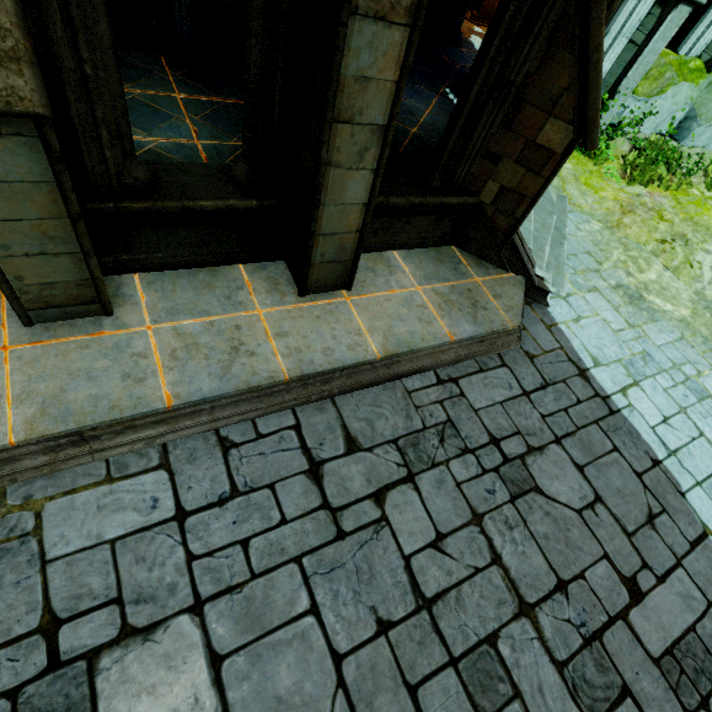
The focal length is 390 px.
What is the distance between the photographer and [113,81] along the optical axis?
3220mm

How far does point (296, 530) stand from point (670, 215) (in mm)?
11103

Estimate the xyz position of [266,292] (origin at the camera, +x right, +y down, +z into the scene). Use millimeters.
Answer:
(-1052, -748, 4703)

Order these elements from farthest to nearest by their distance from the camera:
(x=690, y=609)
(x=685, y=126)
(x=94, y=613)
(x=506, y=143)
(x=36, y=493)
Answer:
(x=685, y=126) > (x=506, y=143) > (x=690, y=609) > (x=36, y=493) > (x=94, y=613)

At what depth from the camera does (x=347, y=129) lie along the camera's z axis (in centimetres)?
357

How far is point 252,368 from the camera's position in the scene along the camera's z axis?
4.05 metres

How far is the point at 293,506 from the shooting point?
364 centimetres

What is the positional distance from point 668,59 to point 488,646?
14659 millimetres

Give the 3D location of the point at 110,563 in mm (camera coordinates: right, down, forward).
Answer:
(-1900, 1613, 3043)

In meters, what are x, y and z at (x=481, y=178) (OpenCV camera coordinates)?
(1.76, -2.46, 5.54)

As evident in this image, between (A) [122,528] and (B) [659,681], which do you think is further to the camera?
(B) [659,681]

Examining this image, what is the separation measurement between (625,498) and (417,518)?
9.24 feet

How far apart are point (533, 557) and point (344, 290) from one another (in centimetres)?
369

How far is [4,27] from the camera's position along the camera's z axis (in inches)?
86.0

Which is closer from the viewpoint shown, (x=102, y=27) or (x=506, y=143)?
(x=102, y=27)

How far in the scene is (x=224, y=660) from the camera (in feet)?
9.40

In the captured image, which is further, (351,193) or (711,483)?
(711,483)

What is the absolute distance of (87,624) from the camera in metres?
2.80

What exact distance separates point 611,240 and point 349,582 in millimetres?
9063

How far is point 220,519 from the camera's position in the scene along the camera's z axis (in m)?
3.42

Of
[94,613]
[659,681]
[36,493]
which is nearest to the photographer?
[94,613]

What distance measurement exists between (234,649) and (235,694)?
0.27 m

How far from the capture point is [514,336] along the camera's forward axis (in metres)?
5.75
